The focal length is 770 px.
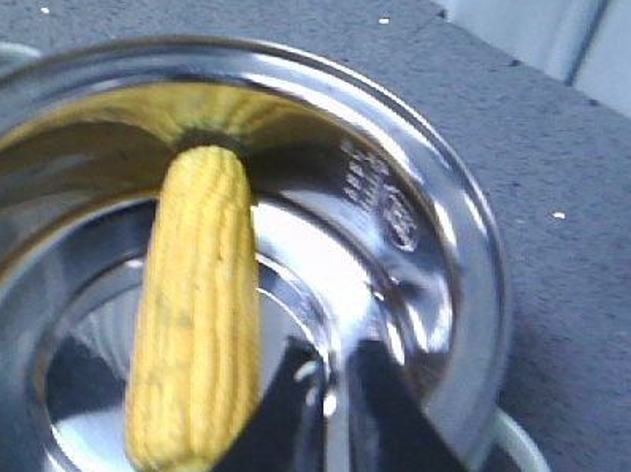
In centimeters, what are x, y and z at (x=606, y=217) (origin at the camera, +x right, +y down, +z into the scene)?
(18.5, -1.2, 49.0)

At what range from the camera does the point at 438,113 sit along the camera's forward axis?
528 millimetres

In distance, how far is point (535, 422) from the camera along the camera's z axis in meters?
0.403

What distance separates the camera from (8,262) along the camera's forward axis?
0.349 meters

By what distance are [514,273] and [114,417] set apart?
0.778 feet

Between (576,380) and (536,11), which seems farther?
(536,11)

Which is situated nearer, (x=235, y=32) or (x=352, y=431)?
(x=352, y=431)

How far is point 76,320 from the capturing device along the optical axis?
377 millimetres

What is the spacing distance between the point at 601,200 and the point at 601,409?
14.7cm

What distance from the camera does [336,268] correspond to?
37.8cm

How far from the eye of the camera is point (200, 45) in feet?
1.135

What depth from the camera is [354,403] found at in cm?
9.1

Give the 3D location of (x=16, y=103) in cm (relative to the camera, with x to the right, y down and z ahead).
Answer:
(-12.2, -5.4, 32.0)

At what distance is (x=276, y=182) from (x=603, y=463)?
21.4 cm

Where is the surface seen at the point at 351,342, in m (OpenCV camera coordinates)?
(0.017, 0.050, 0.367)

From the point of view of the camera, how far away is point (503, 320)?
10.94 inches

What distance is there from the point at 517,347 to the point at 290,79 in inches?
7.73

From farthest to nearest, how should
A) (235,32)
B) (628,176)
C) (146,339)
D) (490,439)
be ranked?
(235,32) → (628,176) → (146,339) → (490,439)

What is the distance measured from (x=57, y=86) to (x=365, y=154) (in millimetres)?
134

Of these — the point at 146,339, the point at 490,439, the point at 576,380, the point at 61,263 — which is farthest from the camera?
the point at 576,380

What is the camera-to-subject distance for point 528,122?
0.533 meters

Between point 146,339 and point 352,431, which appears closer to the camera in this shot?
point 352,431
